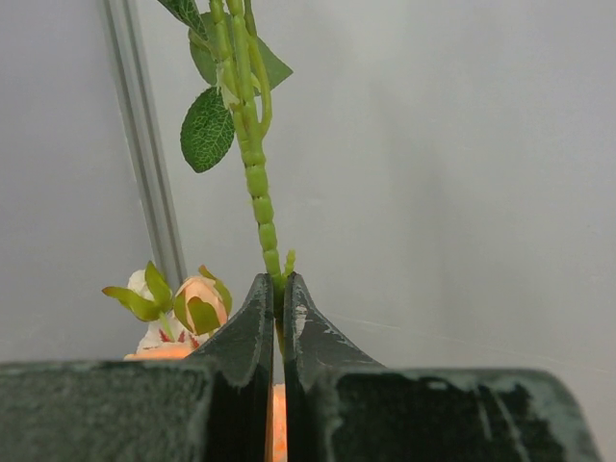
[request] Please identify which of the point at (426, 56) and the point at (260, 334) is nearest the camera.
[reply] The point at (260, 334)
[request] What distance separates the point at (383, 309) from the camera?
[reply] 0.519 m
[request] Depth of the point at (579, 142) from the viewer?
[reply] 0.376 m
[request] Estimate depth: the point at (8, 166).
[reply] 0.391 m
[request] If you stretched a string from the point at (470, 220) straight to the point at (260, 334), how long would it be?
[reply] 0.391 m
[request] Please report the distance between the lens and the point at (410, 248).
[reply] 0.474 m
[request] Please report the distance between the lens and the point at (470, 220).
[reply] 0.437 m
